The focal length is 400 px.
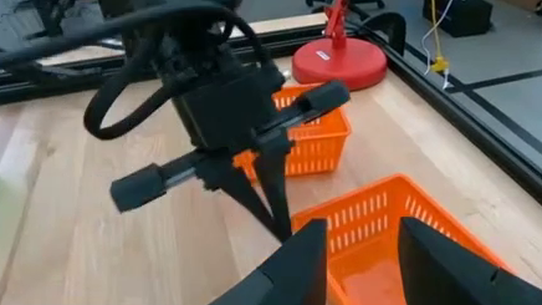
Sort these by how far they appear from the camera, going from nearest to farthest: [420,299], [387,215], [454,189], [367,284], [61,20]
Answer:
[420,299], [367,284], [387,215], [454,189], [61,20]

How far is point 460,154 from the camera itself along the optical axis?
43.5cm

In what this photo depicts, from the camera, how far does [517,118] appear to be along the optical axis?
6.179 feet

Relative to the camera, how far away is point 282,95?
0.482 m

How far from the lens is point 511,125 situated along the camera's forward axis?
184.9cm

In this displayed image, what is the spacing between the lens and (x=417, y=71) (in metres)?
0.567

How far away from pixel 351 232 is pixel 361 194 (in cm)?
3.5

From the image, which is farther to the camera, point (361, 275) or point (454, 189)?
point (454, 189)

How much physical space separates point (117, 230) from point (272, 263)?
0.357 m

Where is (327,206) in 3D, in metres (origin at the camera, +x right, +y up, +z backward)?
(0.046, -0.043, -0.318)

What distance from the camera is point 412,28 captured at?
2.894 m

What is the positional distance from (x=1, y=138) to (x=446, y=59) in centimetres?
247.1

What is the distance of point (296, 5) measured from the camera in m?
3.473

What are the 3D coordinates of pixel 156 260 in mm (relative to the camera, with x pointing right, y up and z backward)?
(-98, -94, -364)

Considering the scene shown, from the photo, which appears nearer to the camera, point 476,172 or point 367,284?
point 367,284

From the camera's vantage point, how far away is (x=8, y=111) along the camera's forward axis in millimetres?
611

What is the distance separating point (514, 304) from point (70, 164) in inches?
20.05

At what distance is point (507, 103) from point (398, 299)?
209.2 centimetres

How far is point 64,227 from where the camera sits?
0.412 meters

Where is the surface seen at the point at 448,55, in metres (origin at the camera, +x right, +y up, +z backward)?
(1.151, 0.632, -2.512)

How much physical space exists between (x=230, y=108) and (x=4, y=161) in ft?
1.278

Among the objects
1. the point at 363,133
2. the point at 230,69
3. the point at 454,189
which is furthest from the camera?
the point at 363,133
